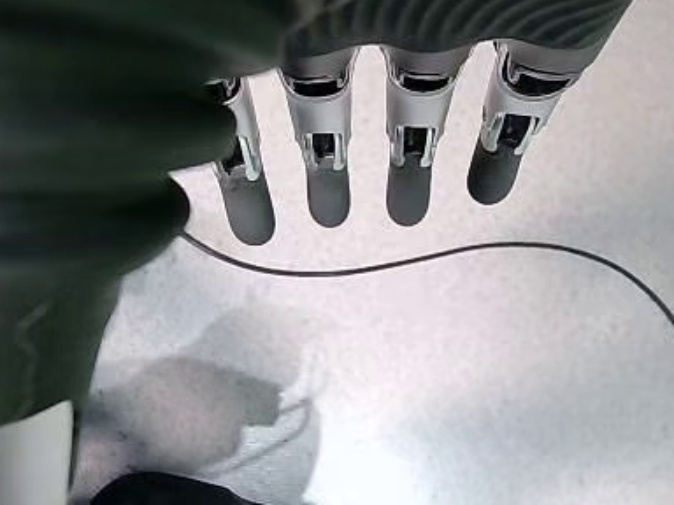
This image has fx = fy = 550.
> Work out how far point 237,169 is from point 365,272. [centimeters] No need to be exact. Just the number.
37
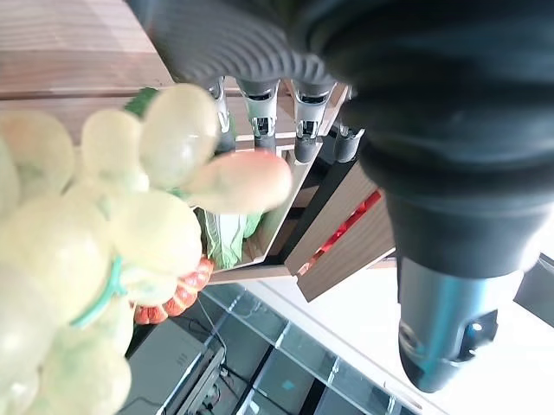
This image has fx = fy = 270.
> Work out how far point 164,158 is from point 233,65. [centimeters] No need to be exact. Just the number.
4
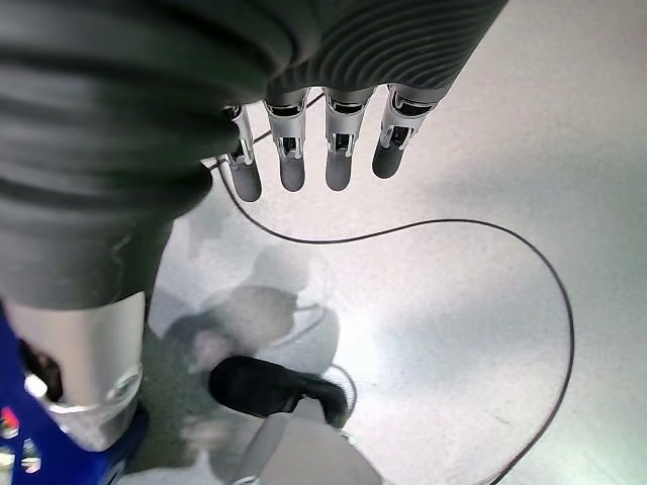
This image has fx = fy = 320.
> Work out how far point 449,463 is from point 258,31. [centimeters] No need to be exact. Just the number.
59
